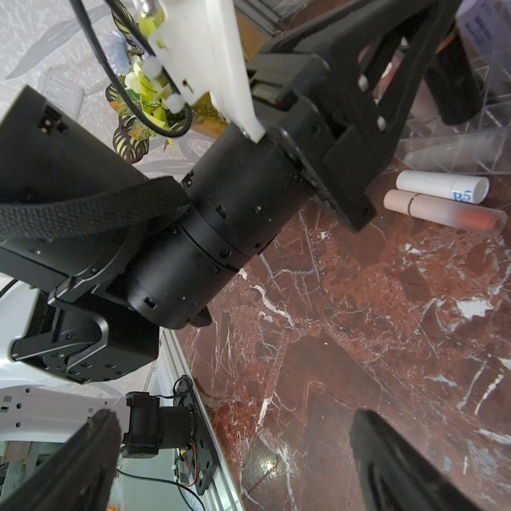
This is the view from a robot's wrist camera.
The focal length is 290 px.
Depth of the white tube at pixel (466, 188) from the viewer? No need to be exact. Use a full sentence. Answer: Measured from the camera, the white tube at pixel (466, 188) is 22 cm away.
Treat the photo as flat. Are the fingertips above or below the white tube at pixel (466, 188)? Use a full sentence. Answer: In the photo, the fingertips are below the white tube at pixel (466, 188).
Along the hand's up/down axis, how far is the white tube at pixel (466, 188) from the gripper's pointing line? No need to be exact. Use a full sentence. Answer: In the gripper frame, the vertical correction needed to align with the white tube at pixel (466, 188) is 3 cm up.
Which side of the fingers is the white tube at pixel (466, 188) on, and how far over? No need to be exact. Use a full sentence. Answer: Measured left/right from the fingertips, the white tube at pixel (466, 188) sits 18 cm to the right.
